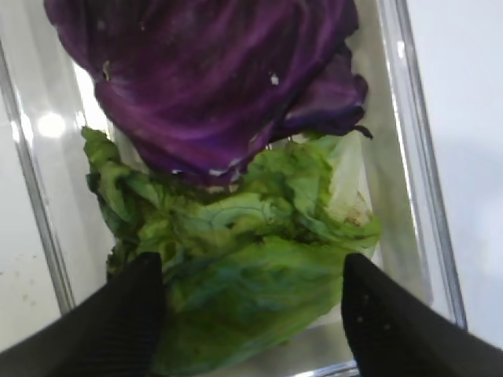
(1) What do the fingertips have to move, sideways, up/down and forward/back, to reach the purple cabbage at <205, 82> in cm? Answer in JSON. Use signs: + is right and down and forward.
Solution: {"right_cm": -1.6, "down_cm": -5.6, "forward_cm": 3.7}
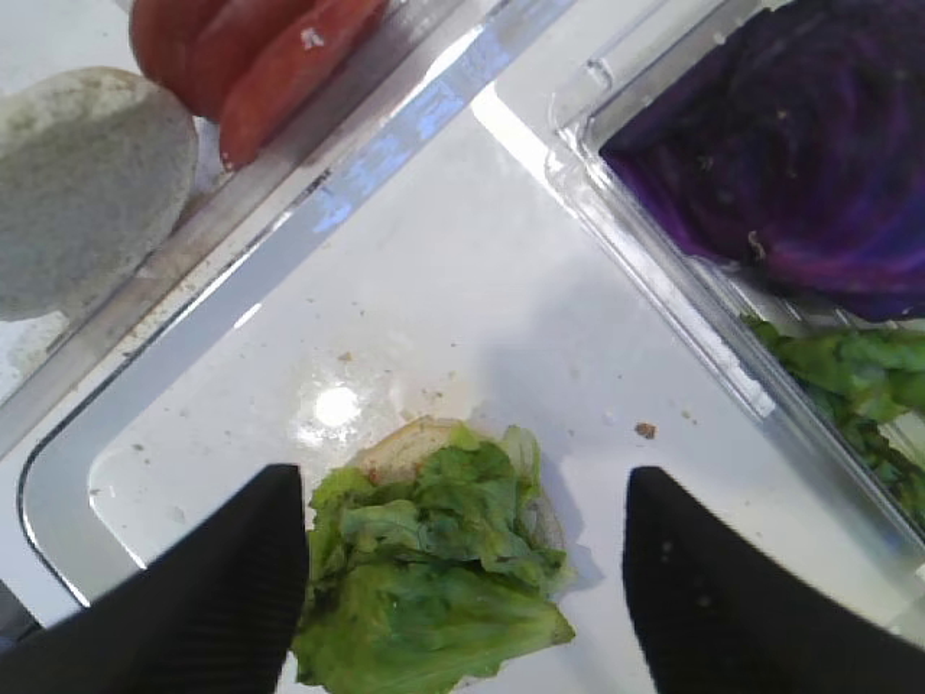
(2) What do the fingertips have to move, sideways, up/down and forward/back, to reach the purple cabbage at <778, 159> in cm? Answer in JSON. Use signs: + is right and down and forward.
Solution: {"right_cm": 9.3, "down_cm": -4.2, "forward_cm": 11.5}
